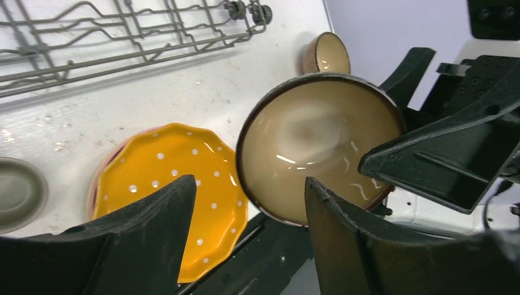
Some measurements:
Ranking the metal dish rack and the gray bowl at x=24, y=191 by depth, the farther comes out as the metal dish rack.
